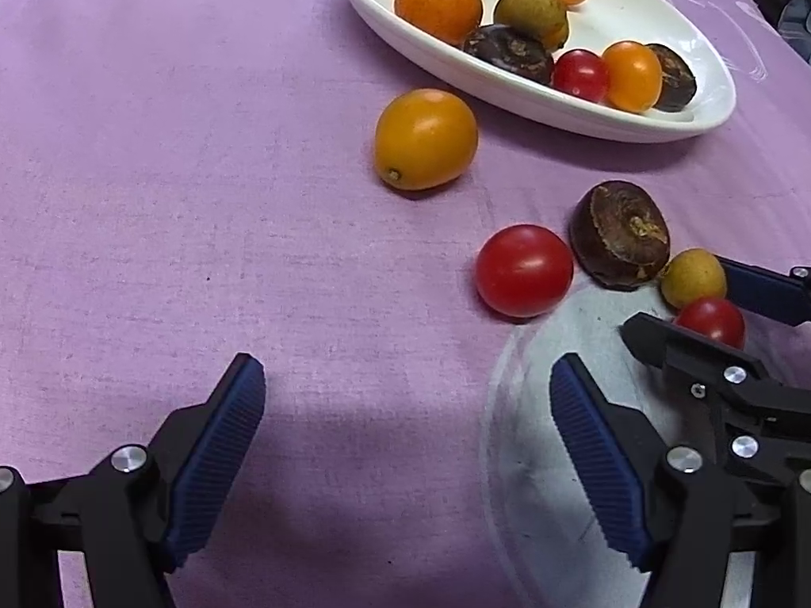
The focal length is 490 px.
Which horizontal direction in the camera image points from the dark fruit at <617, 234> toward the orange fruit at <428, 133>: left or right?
left
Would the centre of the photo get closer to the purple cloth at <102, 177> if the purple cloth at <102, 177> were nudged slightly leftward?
no
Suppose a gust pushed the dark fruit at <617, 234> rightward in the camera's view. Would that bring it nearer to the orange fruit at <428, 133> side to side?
no
